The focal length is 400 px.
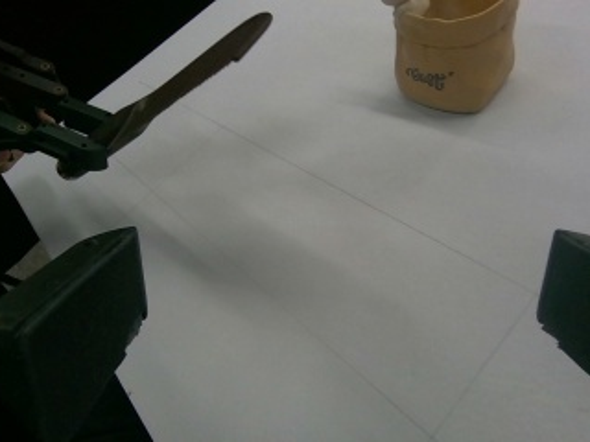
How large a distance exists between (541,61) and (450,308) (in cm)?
21.2

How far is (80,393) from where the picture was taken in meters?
0.067

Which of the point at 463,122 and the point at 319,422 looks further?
the point at 463,122

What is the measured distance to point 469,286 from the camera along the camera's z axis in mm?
223

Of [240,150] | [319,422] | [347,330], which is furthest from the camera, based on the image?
[240,150]

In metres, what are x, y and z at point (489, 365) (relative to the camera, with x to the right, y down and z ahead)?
(0.097, 0.072, 0.197)

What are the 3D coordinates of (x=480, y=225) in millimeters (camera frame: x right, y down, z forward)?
(113, 3, 241)

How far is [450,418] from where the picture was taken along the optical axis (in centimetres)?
19.1

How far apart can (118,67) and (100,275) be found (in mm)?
1202

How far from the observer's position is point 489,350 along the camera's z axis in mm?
201

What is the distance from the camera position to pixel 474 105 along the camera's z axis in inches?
11.14

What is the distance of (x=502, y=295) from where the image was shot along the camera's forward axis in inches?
8.42

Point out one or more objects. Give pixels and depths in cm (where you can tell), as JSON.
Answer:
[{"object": "comb", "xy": [190, 78]}, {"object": "pouch", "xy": [452, 54], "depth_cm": 25.5}]

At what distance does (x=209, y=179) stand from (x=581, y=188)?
0.277m

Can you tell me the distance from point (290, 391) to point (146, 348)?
0.368 ft

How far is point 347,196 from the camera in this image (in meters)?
0.291

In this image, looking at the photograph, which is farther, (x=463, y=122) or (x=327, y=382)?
(x=463, y=122)

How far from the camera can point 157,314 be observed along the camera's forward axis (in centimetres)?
29.1
